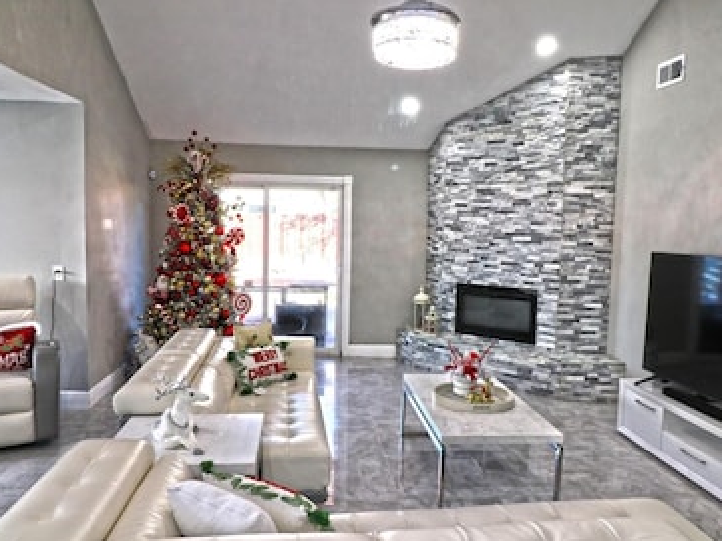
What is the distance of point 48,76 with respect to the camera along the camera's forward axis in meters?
4.05

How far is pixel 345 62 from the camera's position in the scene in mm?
5431

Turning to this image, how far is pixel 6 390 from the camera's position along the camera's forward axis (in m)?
3.90

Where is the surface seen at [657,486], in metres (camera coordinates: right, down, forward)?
(1.77, 1.29, 3.61)

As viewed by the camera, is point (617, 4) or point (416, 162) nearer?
point (617, 4)

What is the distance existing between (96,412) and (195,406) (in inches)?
85.3

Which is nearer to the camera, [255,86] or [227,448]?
[227,448]

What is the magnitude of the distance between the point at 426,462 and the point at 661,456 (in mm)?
1524

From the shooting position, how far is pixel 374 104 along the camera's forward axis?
6100mm

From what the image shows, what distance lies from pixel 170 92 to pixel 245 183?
144 cm

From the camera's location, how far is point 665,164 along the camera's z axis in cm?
468

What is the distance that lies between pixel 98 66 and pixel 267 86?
1.48m

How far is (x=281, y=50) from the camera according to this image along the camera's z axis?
17.3 ft

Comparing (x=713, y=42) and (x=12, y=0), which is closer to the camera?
(x=12, y=0)

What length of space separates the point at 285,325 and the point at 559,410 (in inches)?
133

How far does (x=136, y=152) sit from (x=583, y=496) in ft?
16.9

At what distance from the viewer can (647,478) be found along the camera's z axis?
371 cm

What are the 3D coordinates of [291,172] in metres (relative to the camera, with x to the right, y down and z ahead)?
(-0.80, -1.13, 7.04)

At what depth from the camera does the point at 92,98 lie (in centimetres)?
486

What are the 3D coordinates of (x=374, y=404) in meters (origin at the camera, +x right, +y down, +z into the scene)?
(0.12, 1.14, 5.17)

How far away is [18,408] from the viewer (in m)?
3.95

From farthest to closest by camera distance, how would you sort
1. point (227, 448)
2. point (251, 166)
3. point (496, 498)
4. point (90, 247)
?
point (251, 166) → point (90, 247) → point (496, 498) → point (227, 448)

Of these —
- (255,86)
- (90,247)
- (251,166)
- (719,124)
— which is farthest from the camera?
(251,166)
